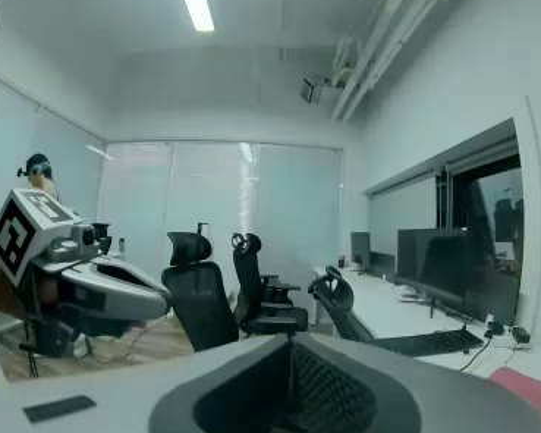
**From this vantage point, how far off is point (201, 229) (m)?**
2.54

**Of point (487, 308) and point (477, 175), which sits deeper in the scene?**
point (477, 175)

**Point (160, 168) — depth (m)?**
2.90

